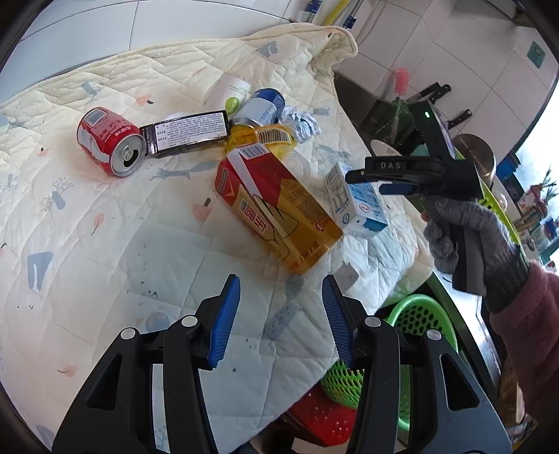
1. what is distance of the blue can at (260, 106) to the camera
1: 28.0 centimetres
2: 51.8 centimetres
1
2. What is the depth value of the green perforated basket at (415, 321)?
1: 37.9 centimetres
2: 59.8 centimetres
1
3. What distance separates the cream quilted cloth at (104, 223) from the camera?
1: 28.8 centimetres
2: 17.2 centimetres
2
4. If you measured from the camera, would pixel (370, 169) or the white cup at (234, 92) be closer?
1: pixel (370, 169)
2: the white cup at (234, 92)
1
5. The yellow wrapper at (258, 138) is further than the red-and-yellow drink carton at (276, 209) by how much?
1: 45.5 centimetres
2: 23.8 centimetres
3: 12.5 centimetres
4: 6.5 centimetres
4
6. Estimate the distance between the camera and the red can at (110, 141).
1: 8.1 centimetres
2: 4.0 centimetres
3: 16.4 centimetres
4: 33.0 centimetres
3
